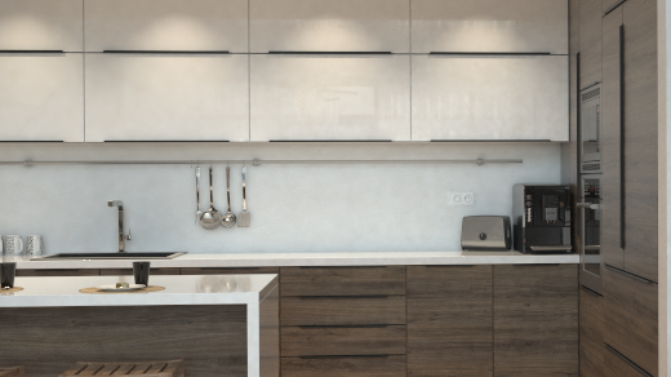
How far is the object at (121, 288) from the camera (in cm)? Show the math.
Endpoints: (95, 288), (148, 289)
Actual size ≈ 18.9 cm
Size in pixels = √((148 - 95)² + (289 - 288)²) = 53 px
Focal length ≈ 1140 px
Distance = focal length · actual size / size in pixels = 1140 · 18.9 / 53 = 406.5 cm
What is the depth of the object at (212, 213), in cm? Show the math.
Endpoints: (229, 165), (229, 228)
Actual size ≈ 34.7 cm
Size in pixels = 228 - 165 = 63 px
Distance = focal length · actual size / size in pixels = 1140 · 34.7 / 63 = 627.9 cm
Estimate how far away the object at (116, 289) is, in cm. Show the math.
Endpoints: (79, 289), (164, 289)
Actual size ≈ 31.2 cm
Size in pixels = 164 - 79 = 85 px
Distance = focal length · actual size / size in pixels = 1140 · 31.2 / 85 = 418.4 cm
